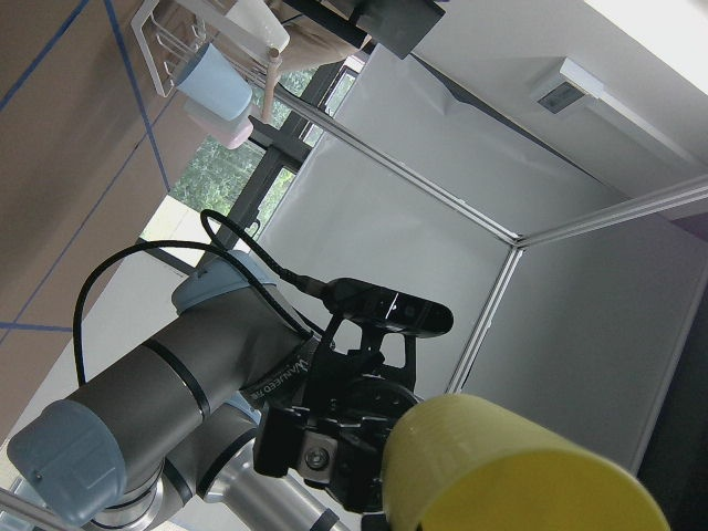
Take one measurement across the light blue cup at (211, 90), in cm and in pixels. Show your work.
Actual size: about 6.5 cm
Edge pixels: (199, 103), (233, 69)
Size in pixels = sqrt((233 - 199)^2 + (103 - 69)^2) = 48 px
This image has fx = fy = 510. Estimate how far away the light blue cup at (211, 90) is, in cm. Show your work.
Distance = focal length * actual size / size in pixels = 510 * 6.5 / 48 = 69.1 cm
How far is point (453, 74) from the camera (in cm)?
294.7
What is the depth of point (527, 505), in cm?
18.1
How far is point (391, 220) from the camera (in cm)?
277.5
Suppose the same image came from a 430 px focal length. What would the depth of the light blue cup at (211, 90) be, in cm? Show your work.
Distance = focal length * actual size / size in pixels = 430 * 6.5 / 48 = 58.2 cm
